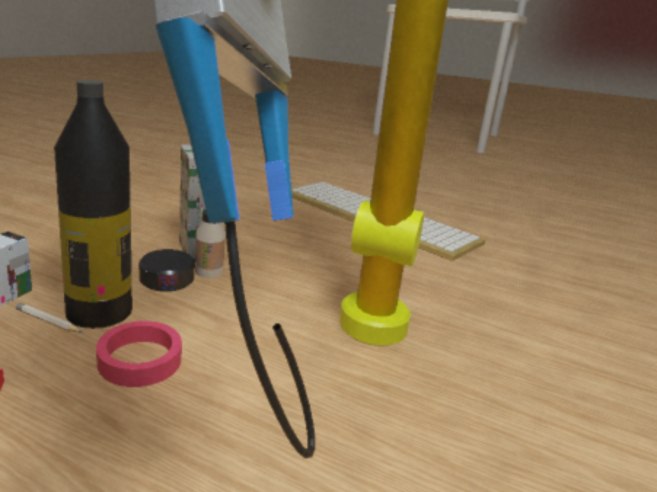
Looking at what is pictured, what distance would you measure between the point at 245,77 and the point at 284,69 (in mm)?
33

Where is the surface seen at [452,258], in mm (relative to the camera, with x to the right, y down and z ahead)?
(225, 21, 1016)

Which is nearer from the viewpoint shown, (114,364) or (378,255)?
(114,364)

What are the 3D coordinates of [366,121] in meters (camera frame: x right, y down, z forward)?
(0.159, -0.526, 2.263)

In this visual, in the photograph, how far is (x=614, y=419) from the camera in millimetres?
661

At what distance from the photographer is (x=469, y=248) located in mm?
1058

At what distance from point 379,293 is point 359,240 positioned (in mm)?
79

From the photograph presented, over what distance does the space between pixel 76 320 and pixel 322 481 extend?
37.9cm

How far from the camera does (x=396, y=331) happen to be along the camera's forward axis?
73.0 cm

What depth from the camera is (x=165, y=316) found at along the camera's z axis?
2.401ft

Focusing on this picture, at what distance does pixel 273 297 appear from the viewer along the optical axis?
0.816 m

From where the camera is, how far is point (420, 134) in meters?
0.632

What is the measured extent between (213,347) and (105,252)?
7.11 inches

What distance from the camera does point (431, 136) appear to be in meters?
2.106

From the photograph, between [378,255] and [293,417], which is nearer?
[293,417]

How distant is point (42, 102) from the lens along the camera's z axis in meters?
1.980
